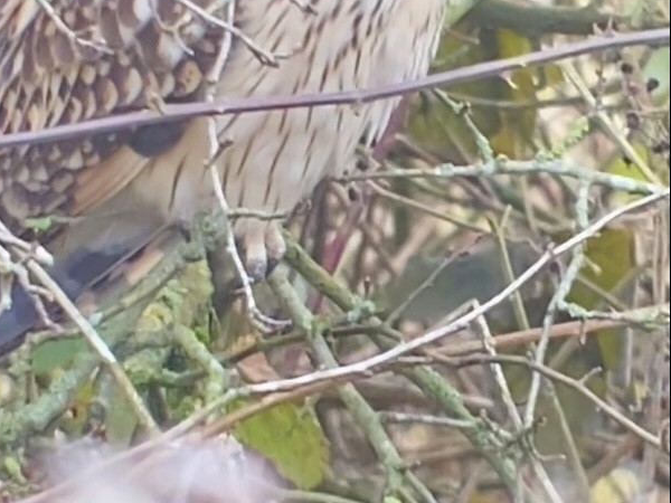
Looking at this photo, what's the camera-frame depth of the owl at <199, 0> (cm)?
Around 118.9 cm.

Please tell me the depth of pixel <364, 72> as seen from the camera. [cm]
123.5 cm.

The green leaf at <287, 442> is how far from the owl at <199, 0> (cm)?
~17.1 cm

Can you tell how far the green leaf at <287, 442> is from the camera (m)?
I'd estimate 1.188 m.

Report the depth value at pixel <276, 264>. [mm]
Looks like 1206 mm.

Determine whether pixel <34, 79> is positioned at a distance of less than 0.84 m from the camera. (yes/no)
No

